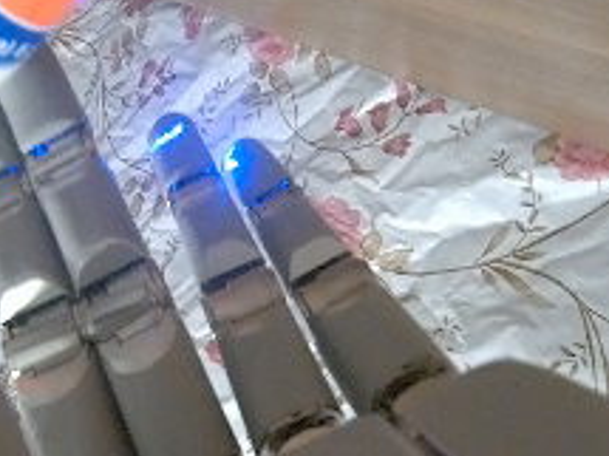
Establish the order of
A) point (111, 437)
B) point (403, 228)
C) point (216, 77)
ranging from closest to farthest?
1. point (111, 437)
2. point (403, 228)
3. point (216, 77)

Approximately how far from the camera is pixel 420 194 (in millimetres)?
548

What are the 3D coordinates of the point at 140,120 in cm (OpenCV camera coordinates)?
(-18.5, -10.7, 69.8)

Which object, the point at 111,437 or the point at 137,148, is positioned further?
the point at 137,148

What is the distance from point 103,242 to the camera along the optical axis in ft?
0.375

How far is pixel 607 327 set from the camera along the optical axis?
18.52 inches

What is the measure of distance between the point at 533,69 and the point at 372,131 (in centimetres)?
18.1

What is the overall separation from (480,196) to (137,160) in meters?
0.356

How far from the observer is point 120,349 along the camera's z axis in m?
0.104

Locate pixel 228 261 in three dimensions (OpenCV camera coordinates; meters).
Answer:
(-0.016, 0.006, 0.123)

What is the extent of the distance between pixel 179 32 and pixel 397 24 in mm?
319

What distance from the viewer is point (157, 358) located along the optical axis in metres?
0.104

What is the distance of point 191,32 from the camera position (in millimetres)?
683

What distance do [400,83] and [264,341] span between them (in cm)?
48.7

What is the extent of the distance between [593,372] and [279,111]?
32.9cm

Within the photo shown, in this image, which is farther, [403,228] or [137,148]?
[137,148]

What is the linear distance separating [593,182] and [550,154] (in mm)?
34

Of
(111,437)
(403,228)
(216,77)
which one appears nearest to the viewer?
(111,437)

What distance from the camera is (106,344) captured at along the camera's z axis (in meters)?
0.105

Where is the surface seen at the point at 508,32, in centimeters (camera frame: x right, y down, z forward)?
(10.1, -9.0, 37.4)

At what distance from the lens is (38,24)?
0.335 feet

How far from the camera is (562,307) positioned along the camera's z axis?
487mm

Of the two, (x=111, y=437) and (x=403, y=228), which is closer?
(x=111, y=437)
